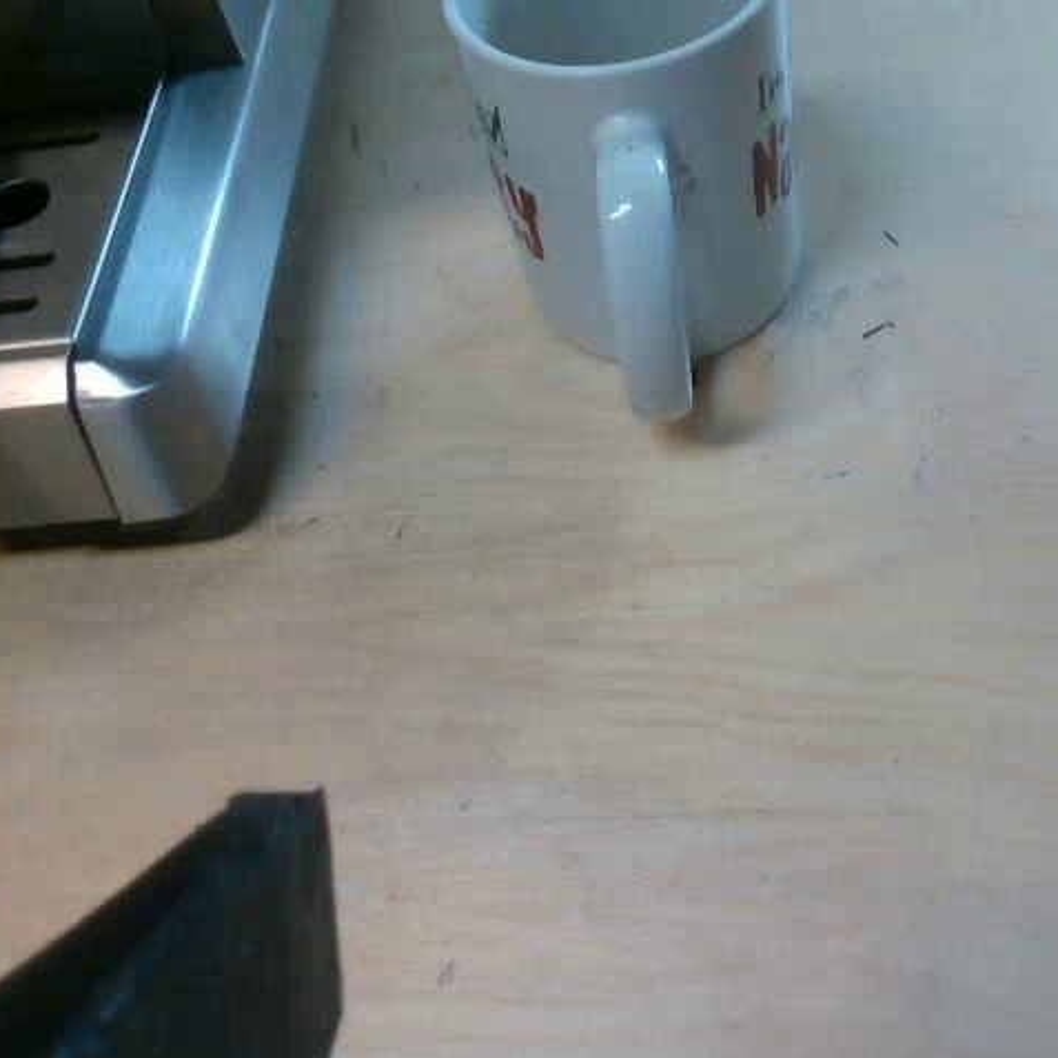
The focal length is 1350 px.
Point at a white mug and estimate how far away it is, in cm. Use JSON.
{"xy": [635, 167], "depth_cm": 30.0}
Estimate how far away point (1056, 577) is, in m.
0.323
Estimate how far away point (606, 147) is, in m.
0.306
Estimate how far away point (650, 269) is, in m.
0.304
